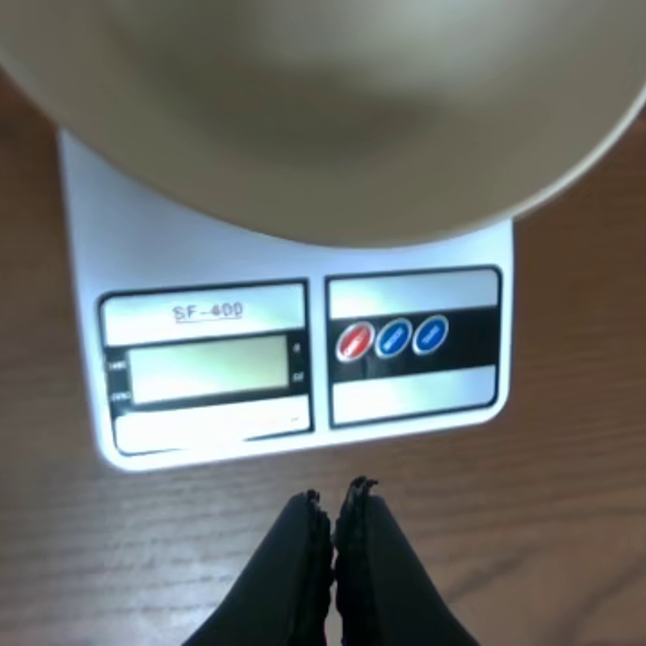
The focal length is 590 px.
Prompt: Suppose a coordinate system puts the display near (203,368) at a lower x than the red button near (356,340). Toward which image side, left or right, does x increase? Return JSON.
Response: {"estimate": "right"}

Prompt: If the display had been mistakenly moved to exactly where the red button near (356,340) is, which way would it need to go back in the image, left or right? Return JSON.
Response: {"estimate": "left"}

